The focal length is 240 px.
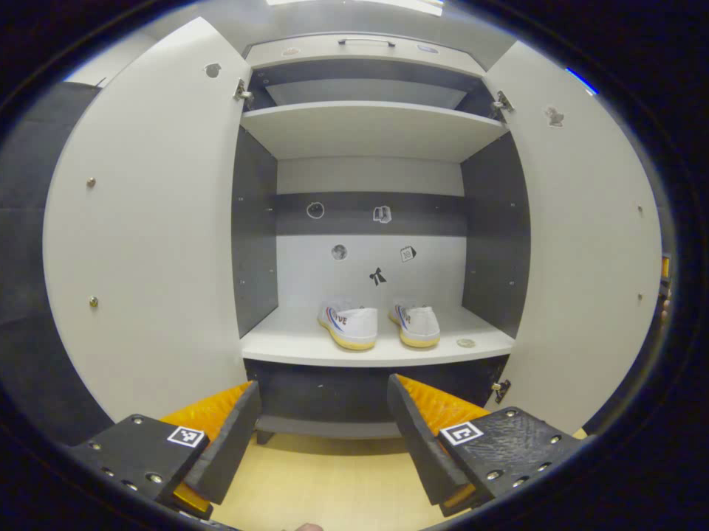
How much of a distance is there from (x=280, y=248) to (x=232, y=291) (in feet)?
0.906

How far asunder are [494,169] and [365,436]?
693 mm

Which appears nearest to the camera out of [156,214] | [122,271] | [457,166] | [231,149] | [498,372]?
[122,271]

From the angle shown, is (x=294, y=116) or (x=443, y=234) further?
(x=443, y=234)

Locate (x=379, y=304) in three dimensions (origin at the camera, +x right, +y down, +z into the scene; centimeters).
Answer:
(6.6, 11.3, 58.7)

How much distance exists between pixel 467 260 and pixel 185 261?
1.960ft

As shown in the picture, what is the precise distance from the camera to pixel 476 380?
425 millimetres

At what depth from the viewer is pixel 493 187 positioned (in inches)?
16.51

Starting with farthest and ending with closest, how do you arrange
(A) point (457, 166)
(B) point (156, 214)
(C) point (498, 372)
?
(A) point (457, 166), (C) point (498, 372), (B) point (156, 214)

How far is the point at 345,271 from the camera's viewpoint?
57.8 centimetres

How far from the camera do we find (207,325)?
9.49 inches

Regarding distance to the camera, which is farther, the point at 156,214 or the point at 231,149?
the point at 231,149

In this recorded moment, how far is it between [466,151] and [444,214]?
19.8 cm

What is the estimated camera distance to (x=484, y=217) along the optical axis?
476 mm

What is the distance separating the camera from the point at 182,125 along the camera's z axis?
16.4cm

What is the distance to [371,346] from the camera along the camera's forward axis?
357 millimetres

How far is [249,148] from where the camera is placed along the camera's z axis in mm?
379

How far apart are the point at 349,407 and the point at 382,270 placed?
392 mm

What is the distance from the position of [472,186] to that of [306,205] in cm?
42.7

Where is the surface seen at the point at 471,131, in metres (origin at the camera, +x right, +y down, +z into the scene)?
(0.250, -0.304, 0.362)

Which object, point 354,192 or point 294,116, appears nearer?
point 294,116

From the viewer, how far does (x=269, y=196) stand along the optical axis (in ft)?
1.689

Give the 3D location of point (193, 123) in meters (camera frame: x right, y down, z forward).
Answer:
(-0.182, -0.197, 0.182)
